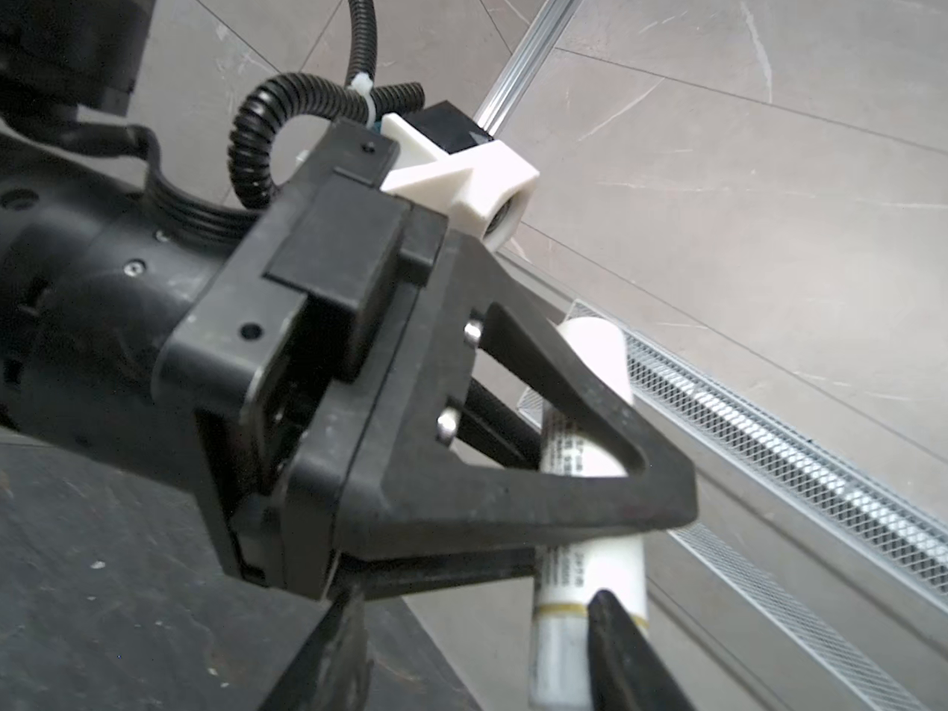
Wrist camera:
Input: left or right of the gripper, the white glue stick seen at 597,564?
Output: Right.
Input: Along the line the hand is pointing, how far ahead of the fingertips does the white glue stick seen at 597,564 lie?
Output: ~0.012 m.
